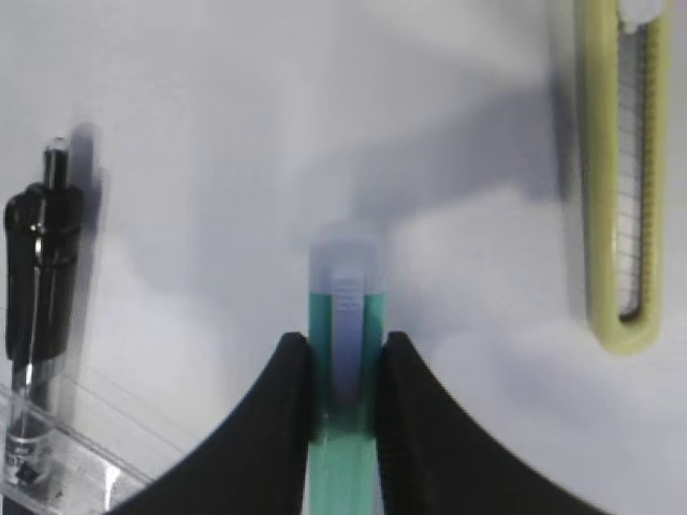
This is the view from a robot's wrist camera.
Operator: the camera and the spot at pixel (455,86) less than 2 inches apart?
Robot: no
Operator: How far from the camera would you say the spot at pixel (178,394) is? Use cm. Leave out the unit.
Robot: 14.5
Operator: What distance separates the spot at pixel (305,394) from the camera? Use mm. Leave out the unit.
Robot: 96
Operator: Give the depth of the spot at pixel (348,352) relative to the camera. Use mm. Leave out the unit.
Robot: 108
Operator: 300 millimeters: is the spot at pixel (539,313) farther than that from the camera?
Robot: no
